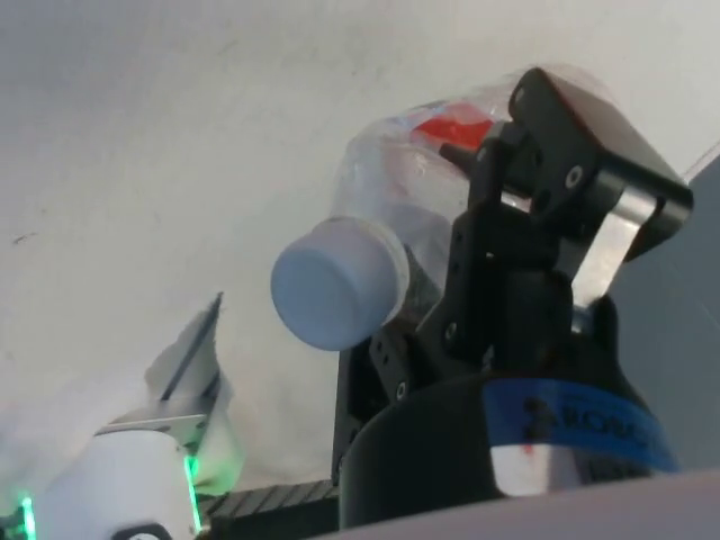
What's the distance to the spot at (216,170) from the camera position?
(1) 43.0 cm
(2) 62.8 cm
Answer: (1) 43.0 cm
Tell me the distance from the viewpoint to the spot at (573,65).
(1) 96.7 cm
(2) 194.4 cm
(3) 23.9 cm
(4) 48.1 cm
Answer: (4) 48.1 cm
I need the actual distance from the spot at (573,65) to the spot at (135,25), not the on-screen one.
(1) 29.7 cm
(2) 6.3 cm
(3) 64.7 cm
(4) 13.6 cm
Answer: (1) 29.7 cm
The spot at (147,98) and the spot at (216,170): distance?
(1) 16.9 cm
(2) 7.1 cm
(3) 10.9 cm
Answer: (2) 7.1 cm
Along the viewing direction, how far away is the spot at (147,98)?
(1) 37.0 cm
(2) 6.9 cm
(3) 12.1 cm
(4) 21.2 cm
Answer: (1) 37.0 cm
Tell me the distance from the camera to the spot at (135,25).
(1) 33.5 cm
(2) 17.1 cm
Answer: (1) 33.5 cm
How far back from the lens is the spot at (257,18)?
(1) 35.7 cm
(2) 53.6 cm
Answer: (1) 35.7 cm
